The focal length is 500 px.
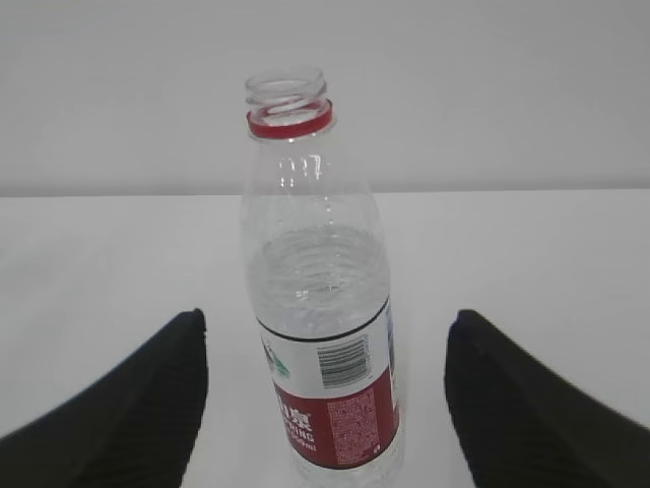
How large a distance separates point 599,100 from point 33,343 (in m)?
0.539

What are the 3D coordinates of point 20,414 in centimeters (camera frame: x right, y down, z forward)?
(-21.1, 13.0, 34.6)

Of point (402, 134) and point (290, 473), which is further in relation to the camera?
point (402, 134)

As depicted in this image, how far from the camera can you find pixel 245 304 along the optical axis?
415 millimetres

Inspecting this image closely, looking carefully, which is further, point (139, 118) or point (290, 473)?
point (139, 118)

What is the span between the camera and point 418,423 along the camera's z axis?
30.4 centimetres

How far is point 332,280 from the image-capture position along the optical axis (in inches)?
7.80

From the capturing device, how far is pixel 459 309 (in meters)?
0.380

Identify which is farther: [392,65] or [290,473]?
[392,65]

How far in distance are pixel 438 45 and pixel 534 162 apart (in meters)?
0.160

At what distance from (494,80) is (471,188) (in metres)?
0.120

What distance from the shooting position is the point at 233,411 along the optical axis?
1.073 ft

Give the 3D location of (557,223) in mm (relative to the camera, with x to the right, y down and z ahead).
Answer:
(210, -2, 459)

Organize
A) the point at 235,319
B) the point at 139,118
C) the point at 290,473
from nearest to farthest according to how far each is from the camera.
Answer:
the point at 290,473
the point at 235,319
the point at 139,118

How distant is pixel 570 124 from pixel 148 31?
426 mm

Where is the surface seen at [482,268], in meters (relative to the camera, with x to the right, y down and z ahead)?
(0.130, 0.036, 0.417)

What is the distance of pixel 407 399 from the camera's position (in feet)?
1.045

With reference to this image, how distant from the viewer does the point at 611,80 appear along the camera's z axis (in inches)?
17.98

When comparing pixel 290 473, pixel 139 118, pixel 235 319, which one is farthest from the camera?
pixel 139 118

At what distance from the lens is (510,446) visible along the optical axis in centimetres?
8.5

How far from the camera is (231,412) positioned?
0.327 m

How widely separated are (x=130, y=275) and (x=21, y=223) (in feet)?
0.699

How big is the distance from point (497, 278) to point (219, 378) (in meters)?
0.229
